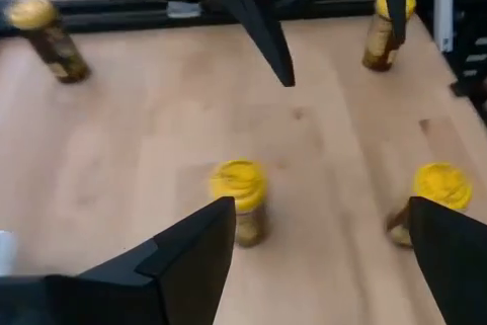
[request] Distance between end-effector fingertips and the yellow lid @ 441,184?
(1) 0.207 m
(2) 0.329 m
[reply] 1
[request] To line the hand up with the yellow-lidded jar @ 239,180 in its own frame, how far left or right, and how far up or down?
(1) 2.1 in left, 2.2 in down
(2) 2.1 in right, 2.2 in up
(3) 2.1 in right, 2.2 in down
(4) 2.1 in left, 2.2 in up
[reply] 1
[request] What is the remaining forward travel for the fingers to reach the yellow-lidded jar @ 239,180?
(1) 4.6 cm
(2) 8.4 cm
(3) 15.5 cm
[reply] 3
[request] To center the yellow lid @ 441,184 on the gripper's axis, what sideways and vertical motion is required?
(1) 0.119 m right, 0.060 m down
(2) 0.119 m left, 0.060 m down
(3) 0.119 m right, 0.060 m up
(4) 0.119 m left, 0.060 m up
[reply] 1
